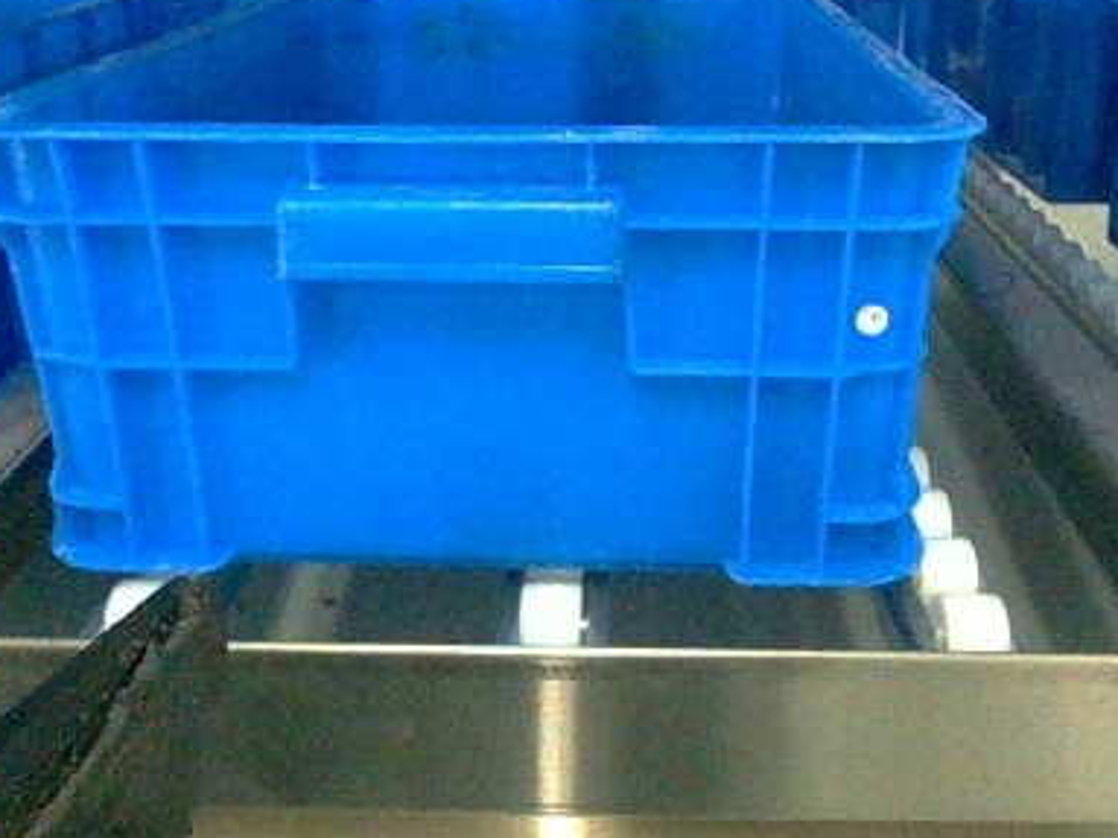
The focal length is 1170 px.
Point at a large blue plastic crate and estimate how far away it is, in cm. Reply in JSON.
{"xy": [407, 273], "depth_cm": 34.6}
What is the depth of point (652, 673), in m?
0.348
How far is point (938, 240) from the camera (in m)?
0.363
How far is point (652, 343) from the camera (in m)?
0.370
